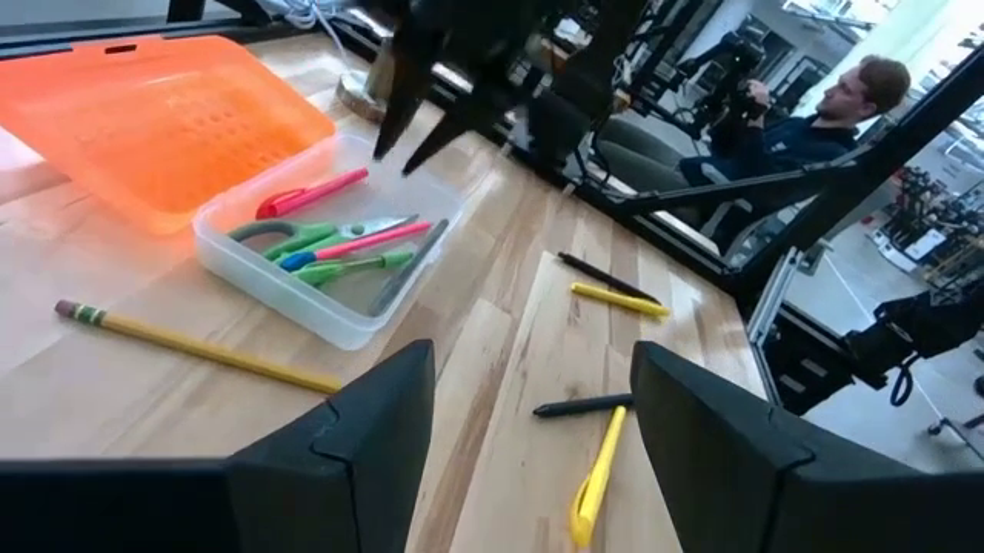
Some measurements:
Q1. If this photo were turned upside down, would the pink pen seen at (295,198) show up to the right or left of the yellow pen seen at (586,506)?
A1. Right

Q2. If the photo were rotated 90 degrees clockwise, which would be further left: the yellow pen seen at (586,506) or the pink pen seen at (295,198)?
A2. The yellow pen

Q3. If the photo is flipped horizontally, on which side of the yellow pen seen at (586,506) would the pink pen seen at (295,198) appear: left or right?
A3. Right

